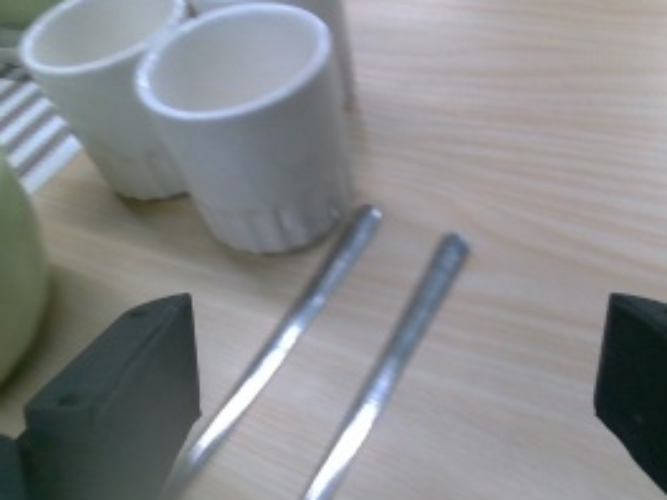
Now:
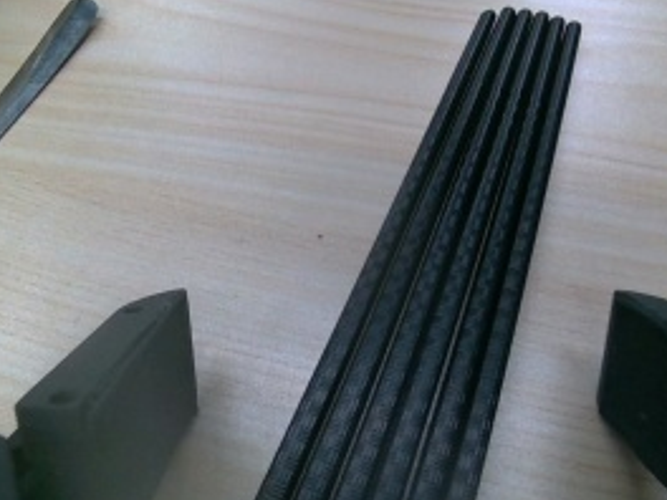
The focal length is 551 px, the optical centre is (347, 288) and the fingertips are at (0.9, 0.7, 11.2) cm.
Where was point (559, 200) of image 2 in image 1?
out of view
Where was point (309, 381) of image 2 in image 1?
out of view
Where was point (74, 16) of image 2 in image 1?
[447, 249]
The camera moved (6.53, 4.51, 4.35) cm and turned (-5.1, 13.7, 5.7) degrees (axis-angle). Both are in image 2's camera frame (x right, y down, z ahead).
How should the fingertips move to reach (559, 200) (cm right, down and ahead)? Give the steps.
In image 1: out of view, so can't triangulate
Depth by eye ≈ 12.6 cm
Right of the camera = (x - centre x) * depth / focal length = (559 - 347) * 12.6 / 551 = 4.8 cm
Down from the camera = (y - centre y) * depth / focal length = (200 - 288) * 12.6 / 551 = -2.0 cm
Offset = (right, down, depth) - fingertips = (4.8, -2.0, 12.6) - (0.9, 0.7, 11.2) = (3.9, -2.7, 1.4) cm
Would the fingertips close on that exact spot? no
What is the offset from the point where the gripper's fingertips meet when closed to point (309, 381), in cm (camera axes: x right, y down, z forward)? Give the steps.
In image 1: out of view, so can't triangulate
Depth by eye ≈ 10.4 cm
Right of the camera = (x - centre x) * depth / focal length = (309 - 347) * 10.4 / 551 = -0.7 cm
Down from the camera = (y - centre y) * depth / focal length = (381 - 288) * 10.4 / 551 = 1.8 cm
Offset = (right, down, depth) - fingertips = (-0.7, 1.8, 10.4) - (0.9, 0.7, 11.2) = (-1.6, 1.1, -0.8) cm
Would the fingertips close on that exact spot? yes
